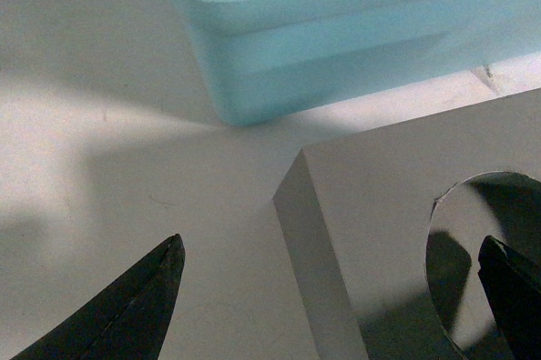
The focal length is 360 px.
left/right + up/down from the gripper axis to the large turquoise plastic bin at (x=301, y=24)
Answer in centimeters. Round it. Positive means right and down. (-1, -5)
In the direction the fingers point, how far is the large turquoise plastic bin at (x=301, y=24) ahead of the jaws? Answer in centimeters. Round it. 2
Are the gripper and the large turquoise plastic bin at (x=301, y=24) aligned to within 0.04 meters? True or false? false
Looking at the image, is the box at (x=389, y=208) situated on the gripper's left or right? right
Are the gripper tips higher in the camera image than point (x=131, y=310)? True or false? true
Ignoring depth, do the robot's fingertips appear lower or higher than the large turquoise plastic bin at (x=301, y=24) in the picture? lower
